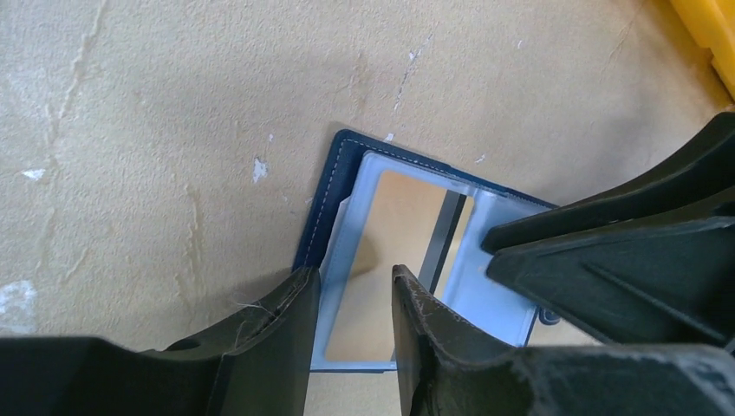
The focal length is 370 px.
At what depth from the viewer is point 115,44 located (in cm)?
10.9

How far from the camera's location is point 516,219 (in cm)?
18.9

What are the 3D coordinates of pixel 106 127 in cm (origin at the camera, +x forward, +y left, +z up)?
(11.2, 8.2, 2.6)

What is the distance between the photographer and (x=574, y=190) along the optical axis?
0.746 feet

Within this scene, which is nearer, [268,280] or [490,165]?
[268,280]

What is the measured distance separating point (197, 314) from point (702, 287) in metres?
0.185

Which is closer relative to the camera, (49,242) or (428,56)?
(49,242)

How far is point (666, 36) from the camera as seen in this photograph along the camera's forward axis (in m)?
0.237

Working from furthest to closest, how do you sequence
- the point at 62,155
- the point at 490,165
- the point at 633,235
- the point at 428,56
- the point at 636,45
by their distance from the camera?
1. the point at 636,45
2. the point at 490,165
3. the point at 428,56
4. the point at 633,235
5. the point at 62,155

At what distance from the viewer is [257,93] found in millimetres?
130

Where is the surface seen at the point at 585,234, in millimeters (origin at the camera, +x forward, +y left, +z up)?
(141, -81, -9)

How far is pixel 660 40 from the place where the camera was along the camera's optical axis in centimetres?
23.4

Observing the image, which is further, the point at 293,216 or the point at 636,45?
the point at 636,45

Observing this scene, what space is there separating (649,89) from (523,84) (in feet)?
0.390

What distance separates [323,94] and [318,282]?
0.071 metres

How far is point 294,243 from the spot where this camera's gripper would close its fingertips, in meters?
0.027

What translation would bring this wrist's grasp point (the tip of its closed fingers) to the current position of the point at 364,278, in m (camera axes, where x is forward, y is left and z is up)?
(0.021, -0.004, -0.005)

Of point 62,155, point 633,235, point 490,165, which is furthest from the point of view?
point 490,165

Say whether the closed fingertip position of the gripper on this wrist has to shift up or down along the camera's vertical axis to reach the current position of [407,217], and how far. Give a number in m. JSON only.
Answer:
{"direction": "up", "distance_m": 0.022}

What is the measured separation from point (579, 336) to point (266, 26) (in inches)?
10.96

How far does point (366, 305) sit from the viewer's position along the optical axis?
17.3 centimetres

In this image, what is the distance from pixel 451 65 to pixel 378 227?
0.079 m

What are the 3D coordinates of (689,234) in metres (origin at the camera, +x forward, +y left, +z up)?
(0.130, -0.112, -0.008)

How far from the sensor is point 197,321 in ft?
0.454

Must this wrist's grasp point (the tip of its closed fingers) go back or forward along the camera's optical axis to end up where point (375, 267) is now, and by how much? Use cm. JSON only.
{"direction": "forward", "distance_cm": 2.2}

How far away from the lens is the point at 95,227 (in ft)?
0.383

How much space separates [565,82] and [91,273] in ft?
0.762
